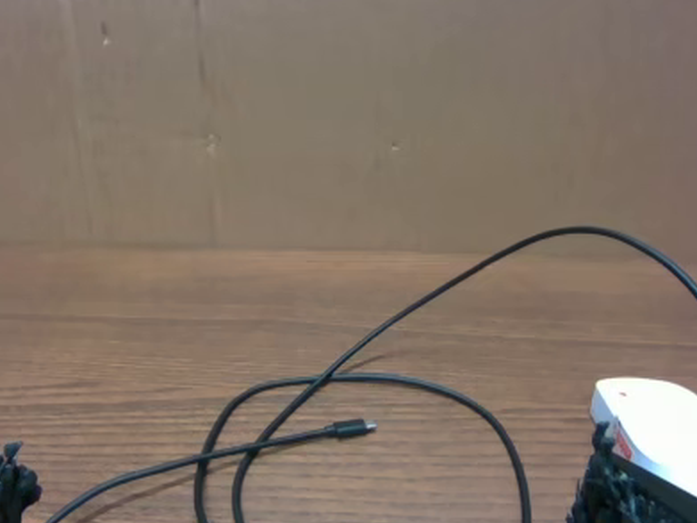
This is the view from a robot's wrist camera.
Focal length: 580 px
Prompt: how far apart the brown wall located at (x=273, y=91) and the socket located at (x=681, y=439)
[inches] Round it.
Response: 18

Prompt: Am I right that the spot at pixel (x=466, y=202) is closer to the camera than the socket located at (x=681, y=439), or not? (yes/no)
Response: No

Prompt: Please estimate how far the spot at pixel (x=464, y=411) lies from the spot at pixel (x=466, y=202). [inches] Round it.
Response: 11

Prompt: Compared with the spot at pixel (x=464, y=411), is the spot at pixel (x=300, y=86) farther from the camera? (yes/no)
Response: Yes

